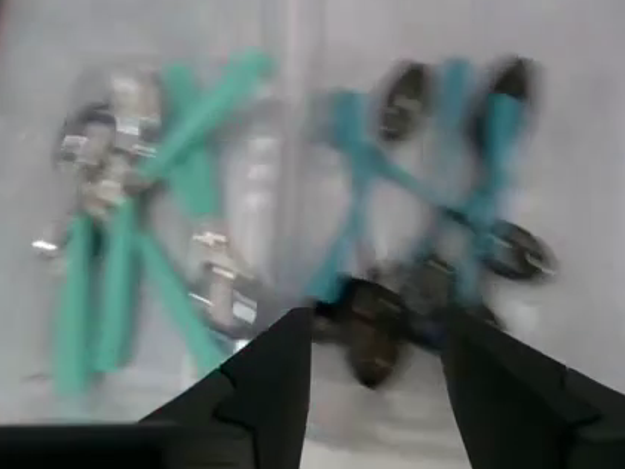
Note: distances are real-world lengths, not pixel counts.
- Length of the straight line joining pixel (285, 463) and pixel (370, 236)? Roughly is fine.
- 23 cm
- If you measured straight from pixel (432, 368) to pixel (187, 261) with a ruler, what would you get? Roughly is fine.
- 16 cm
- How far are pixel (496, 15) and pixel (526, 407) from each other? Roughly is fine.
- 34 cm
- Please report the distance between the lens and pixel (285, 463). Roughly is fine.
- 8 cm
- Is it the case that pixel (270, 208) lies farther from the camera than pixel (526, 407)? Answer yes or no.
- yes
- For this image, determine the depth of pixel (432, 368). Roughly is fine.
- 29 cm
